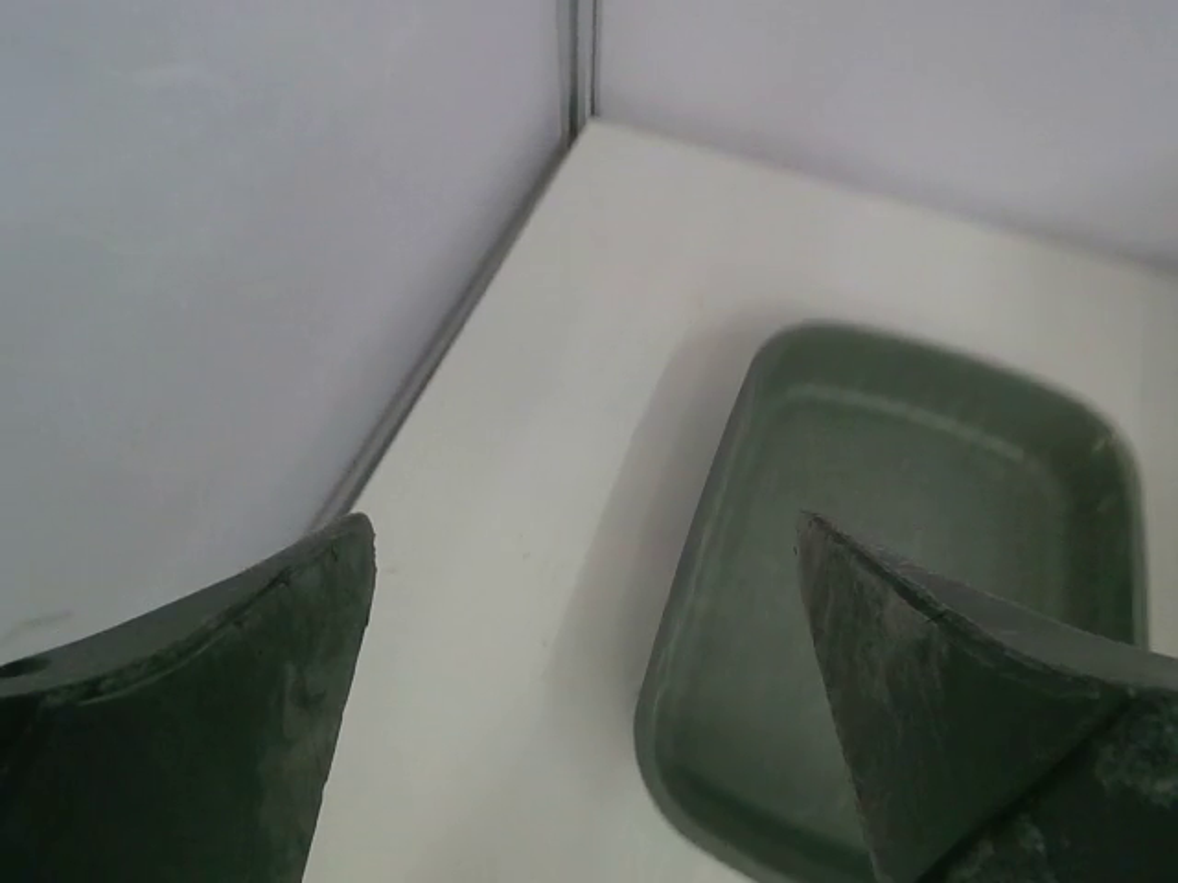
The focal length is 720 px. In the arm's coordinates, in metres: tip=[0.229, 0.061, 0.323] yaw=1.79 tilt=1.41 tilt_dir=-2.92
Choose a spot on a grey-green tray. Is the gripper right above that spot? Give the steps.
Grey-green tray: pixel (943, 458)
Going straight down, the gripper lands at: (587, 745)
Error right in the image ≈ 0.259 m
Error up in the image ≈ 0.191 m
Image right, in the arm's axes = (cos(yaw), sin(yaw)) = (cos(1.79), sin(1.79)) = (-0.217, 0.976)
Image up, in the arm's axes = (-sin(yaw), cos(yaw)) = (-0.976, -0.217)
Move = error right × image right + error up × image up = 0.259 × (-0.217, 0.976) + 0.191 × (-0.976, -0.217) = (-0.243, 0.211) m
Goal = tip + move = (0.229, 0.061) + (-0.243, 0.211) = (-0.014, 0.272) m
Length of the move = √((-0.243)² + 0.211²) = 0.322 m
Lined up (within 0.02 m)? 0.322 ≥ 0.02, so no
